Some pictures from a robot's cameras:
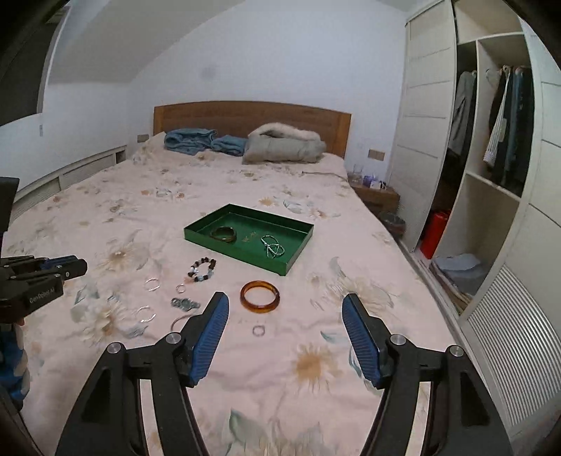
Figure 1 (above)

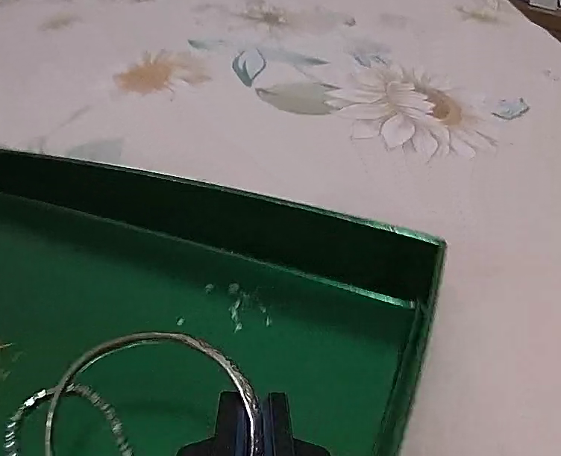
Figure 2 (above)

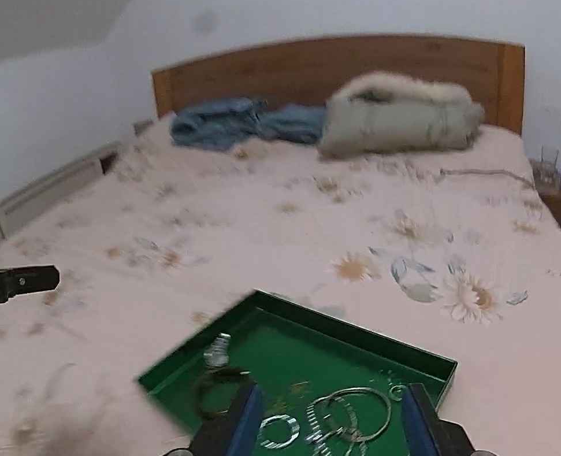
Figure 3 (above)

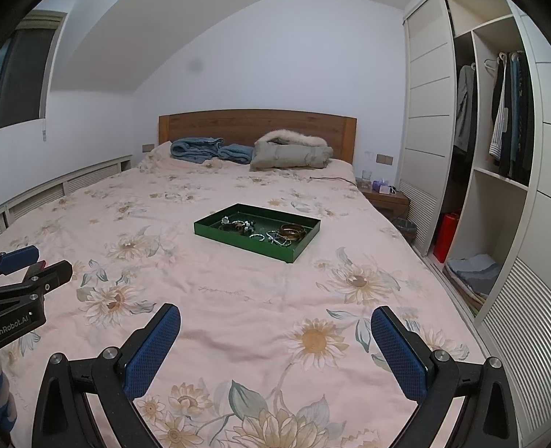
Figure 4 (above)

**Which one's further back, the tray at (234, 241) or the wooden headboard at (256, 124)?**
Farther: the wooden headboard

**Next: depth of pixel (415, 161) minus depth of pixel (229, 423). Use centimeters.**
Depth difference is 138.2 cm.

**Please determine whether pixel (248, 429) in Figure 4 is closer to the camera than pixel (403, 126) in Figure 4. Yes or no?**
Yes

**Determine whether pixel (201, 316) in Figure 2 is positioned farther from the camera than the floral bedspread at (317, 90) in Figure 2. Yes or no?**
No

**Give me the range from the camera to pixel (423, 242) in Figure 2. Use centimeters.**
14.9 cm.

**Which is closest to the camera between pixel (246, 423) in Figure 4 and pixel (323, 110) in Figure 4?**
Pixel (246, 423) in Figure 4 is nearer.

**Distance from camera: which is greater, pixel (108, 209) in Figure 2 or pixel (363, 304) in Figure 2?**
Pixel (108, 209) in Figure 2.

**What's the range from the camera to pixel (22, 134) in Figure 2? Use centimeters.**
It's roughly 28.1 cm from the lens.

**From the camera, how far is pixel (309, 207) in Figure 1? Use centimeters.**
Estimated at 83.6 cm.

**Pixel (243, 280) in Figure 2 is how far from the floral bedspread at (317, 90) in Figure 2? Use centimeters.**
About 17.9 cm, straight-line.

